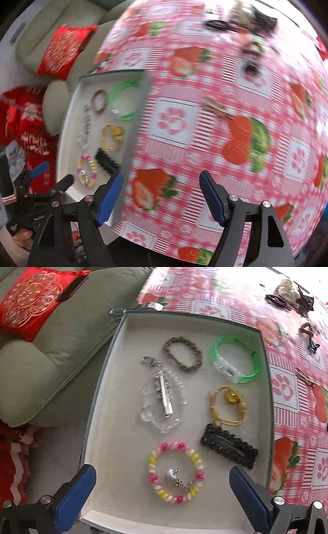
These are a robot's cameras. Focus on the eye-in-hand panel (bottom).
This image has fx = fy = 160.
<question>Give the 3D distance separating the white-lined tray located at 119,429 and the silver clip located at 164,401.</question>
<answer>Just about 6 cm.</answer>
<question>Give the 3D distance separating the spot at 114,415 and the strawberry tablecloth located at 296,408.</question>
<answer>Just about 28 cm.</answer>
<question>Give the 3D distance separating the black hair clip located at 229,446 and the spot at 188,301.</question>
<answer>Just about 27 cm.</answer>
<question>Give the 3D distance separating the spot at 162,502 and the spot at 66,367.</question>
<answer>Just about 43 cm.</answer>
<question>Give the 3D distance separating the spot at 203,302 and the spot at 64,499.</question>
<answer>Just about 35 cm.</answer>
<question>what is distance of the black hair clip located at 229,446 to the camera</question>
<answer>Approximately 17 cm.</answer>
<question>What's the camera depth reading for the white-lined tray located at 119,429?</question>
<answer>19 cm or so.</answer>
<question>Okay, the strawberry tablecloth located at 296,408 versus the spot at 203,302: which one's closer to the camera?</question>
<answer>The nearer one is the strawberry tablecloth located at 296,408.</answer>
